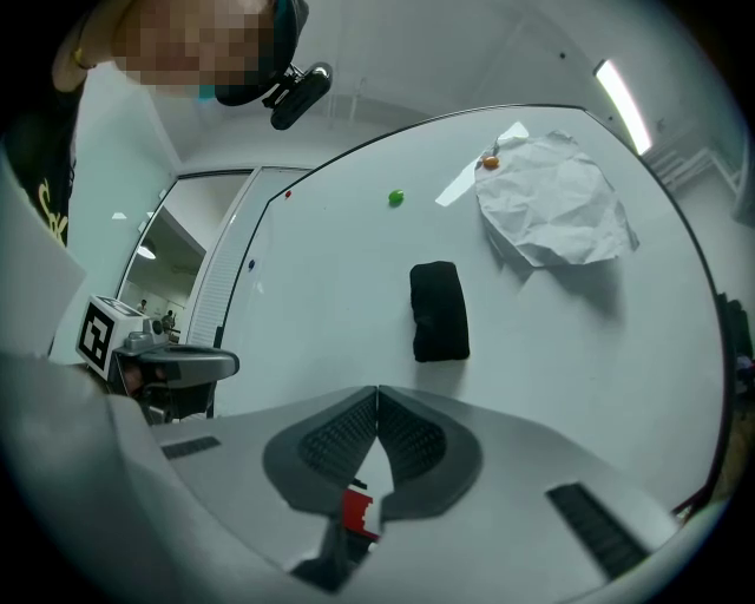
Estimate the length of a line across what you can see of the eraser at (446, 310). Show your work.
Real size ≈ 5.4 cm
Opposite edges: (413, 312), (465, 309)
Size in the image = √((465 - 413)² + (312 - 309)²) = 52 px
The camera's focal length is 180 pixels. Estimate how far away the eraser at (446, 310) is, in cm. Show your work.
Distance from the camera = focal length × real size / size in the image = 180 × 5.4 / 52 = 18.7 cm
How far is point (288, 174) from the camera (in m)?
1.054
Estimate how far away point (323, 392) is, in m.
0.254
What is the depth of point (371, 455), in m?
0.196
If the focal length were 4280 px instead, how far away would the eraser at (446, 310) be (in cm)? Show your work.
Distance from the camera = focal length × real size / size in the image = 4280 × 5.4 / 52 = 444.5 cm
